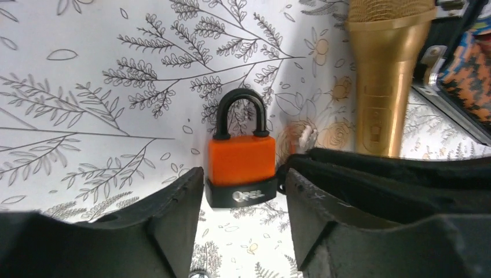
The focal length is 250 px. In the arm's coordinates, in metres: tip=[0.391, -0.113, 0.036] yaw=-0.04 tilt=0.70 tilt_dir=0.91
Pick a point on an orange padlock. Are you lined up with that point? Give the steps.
Orange padlock: pixel (240, 159)
Where the gripper would land if it went straight down: (243, 172)
Gap right in the picture ≈ -0.001 m
Gap up in the picture ≈ 0.008 m
Picture right, in the arm's axes = (cos(yaw), sin(yaw)) = (cos(-0.04), sin(-0.04)) = (0.999, -0.040)
Picture up, in the arm's axes = (-sin(yaw), cos(yaw)) = (0.040, 0.999)
Move = gap right * picture right + gap up * picture up = -0.001 * (0.999, -0.040) + 0.008 * (0.040, 0.999) = (-0.001, 0.008) m
Target = tip + move = (0.391, -0.113) + (-0.001, 0.008) = (0.390, -0.105) m
Distance to move = sqrt((-0.001)^2 + 0.008^2) = 0.008 m
Lined up (within 0.02 m)? 0.008 < 0.02, so yes
